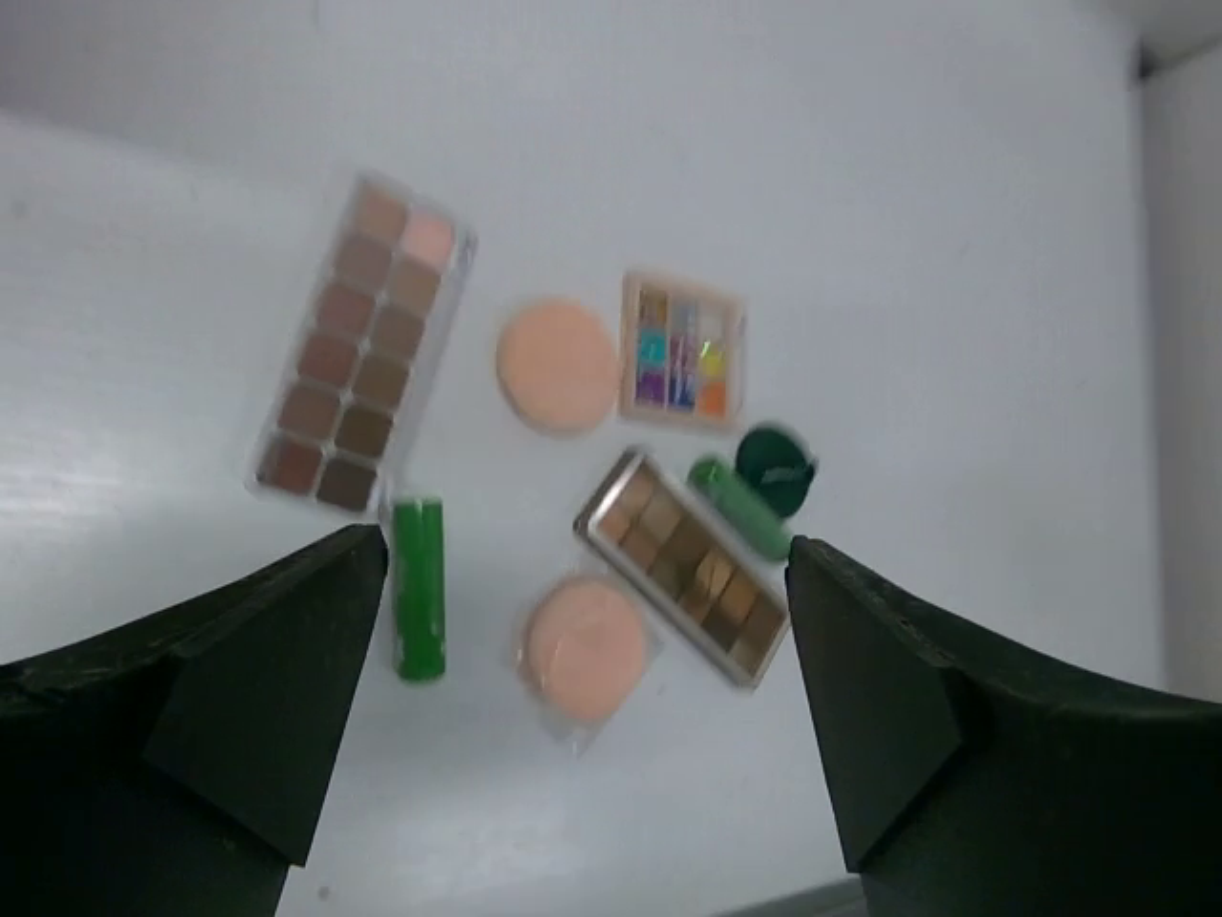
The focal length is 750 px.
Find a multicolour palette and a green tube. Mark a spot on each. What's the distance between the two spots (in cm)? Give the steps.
Multicolour palette: pixel (680, 325), depth: about 37.2 cm
Green tube: pixel (417, 516), depth: about 28.0 cm
Difference in the image plane: about 13.9 cm
Depth difference = 37.2 - 28.0 = 9.2 cm
Total distance = sqrt(difference in the image plane^2 + depth difference^2) = sqrt(13.9^2 + 9.2^2) = 16.7 cm
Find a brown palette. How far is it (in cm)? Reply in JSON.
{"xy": [642, 520], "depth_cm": 34.8}
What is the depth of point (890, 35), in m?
0.503
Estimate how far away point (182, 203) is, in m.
0.259
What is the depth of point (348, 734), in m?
0.275
